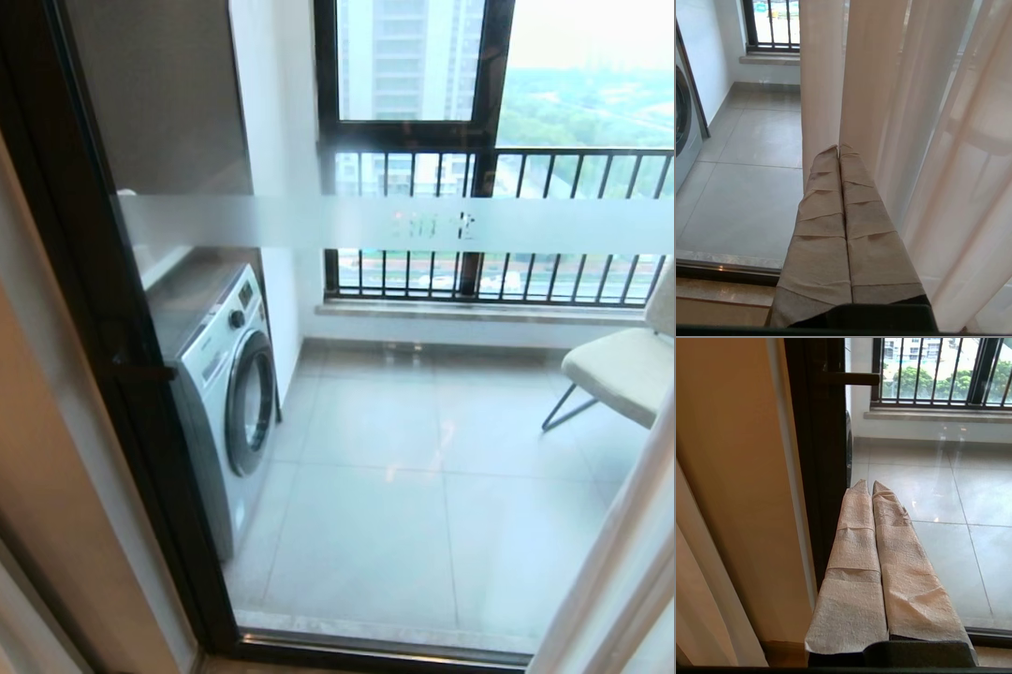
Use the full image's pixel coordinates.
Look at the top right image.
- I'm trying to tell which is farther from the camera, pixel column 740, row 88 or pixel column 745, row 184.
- Pixel column 740, row 88
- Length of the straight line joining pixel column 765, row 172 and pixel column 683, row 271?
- Around 1.9 feet
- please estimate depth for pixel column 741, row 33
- Around 5.6 feet
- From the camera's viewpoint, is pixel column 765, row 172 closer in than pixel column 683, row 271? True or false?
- False
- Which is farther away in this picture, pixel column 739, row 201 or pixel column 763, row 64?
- Pixel column 763, row 64
